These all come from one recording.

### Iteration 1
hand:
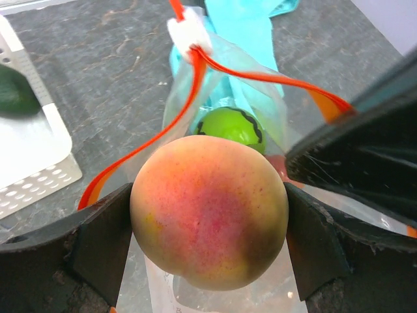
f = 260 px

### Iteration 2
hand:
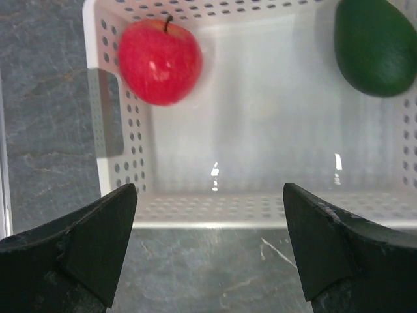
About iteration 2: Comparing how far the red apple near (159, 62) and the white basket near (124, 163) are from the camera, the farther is the white basket.
